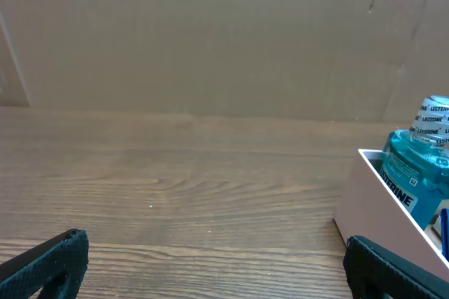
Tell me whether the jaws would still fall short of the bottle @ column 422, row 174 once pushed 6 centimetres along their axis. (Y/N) Y
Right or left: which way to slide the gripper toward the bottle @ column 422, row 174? Right
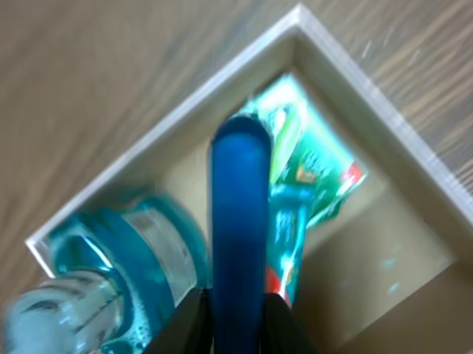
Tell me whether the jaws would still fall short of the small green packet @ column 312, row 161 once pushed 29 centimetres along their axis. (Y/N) N
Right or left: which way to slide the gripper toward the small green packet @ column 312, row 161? Right
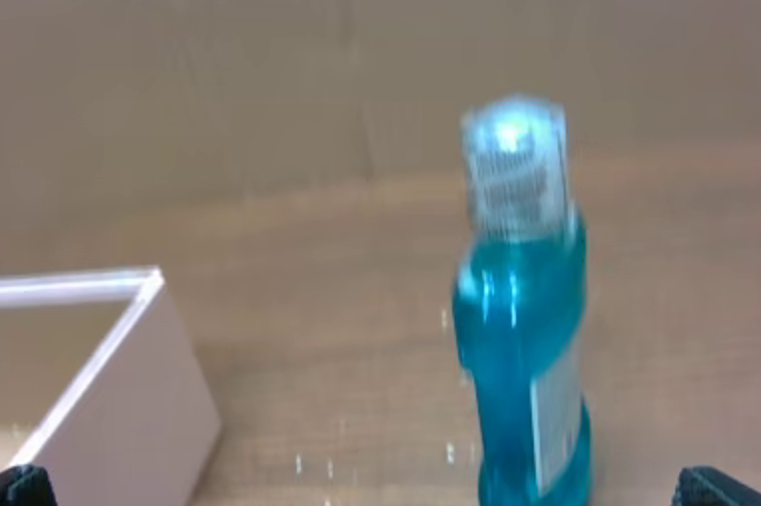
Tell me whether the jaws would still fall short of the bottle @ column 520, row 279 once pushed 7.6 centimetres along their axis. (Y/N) Y
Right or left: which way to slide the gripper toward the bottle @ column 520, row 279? Right
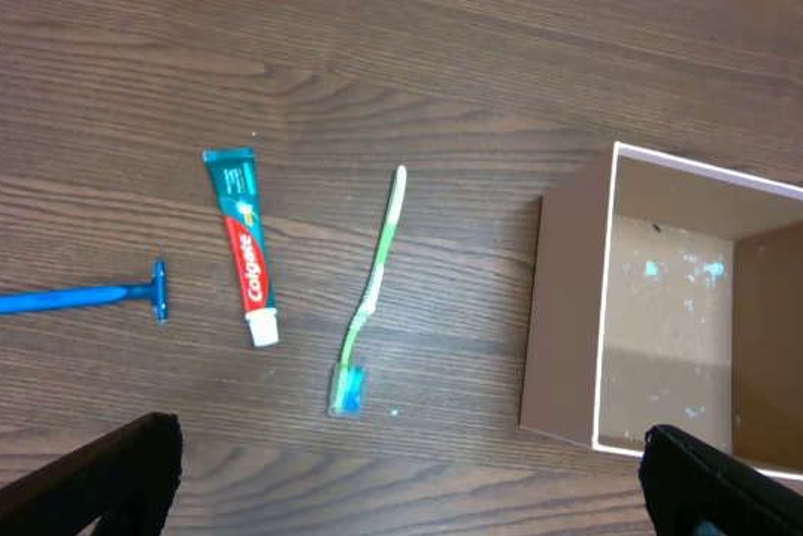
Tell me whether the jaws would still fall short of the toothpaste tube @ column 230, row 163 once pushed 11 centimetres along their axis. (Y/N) Y
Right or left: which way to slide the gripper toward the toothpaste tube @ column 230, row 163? Left
